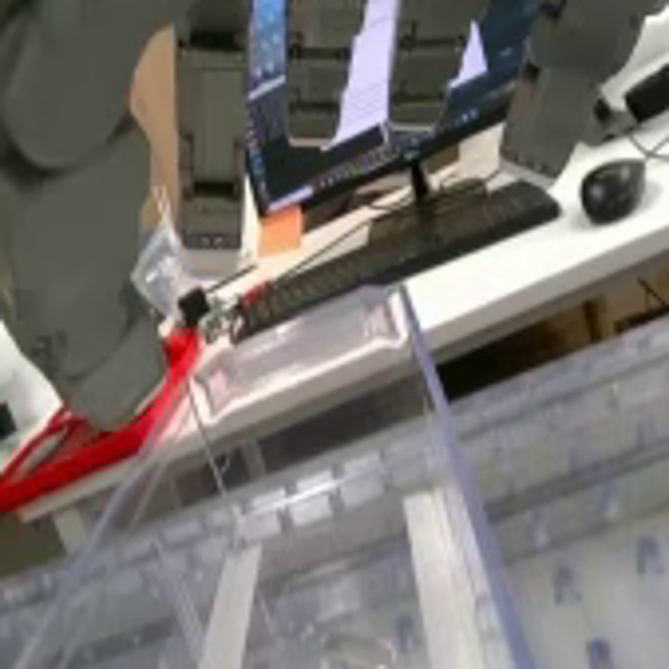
The distance from the keyboard near x=409, y=247 to the paper clip near x=358, y=647 is 0.614 m.
Going straight from the spot at x=643, y=627 to the spot at x=441, y=195 covers 0.825 m.
Depth-wise, the keyboard near x=409, y=247 exceeds the spot at x=591, y=199 by 0.161 m.
